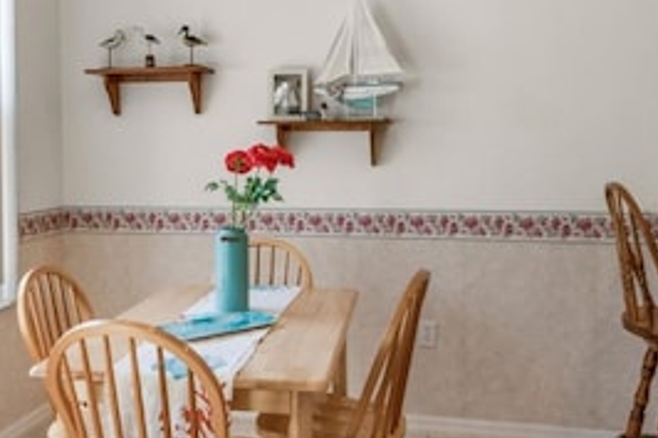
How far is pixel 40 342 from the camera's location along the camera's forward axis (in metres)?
2.11

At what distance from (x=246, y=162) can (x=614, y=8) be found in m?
1.78

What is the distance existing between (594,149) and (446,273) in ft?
2.56

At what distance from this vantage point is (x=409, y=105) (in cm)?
329

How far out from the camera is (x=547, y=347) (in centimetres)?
333

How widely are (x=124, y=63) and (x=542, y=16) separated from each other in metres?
1.84

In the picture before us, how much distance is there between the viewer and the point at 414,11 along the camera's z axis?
3248 millimetres

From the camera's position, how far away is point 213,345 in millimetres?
2000

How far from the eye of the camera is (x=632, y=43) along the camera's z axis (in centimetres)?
316

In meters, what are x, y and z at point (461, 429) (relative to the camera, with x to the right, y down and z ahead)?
(0.54, 0.88, 3.41)

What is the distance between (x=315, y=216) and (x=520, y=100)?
3.23ft

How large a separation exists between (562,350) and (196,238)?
1631 mm

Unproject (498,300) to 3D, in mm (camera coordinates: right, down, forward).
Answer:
(690, 332, 3339)

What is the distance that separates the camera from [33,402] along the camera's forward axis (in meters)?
3.36

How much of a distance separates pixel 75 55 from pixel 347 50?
4.32ft

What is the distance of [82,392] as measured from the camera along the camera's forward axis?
1.96 metres

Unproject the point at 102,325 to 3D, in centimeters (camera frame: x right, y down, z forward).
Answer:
(-47, 22, 155)

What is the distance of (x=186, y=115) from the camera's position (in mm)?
3435
